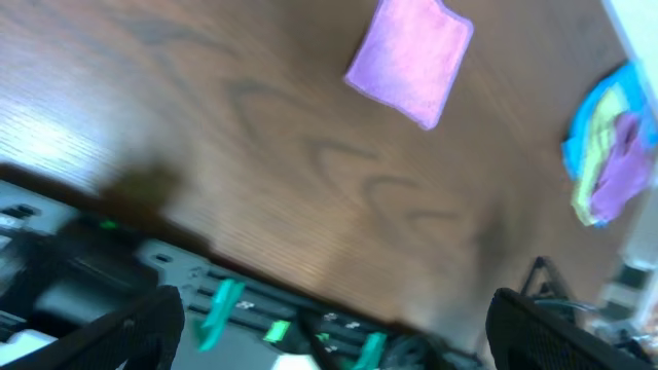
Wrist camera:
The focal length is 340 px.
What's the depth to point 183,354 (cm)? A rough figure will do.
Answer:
36 cm
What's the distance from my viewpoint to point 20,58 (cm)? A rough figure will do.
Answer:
27 cm
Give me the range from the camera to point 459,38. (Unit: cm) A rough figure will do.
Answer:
45 cm
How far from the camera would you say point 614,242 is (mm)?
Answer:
824 mm
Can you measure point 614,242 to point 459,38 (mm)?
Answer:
735 mm
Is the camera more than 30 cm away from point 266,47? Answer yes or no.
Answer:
yes
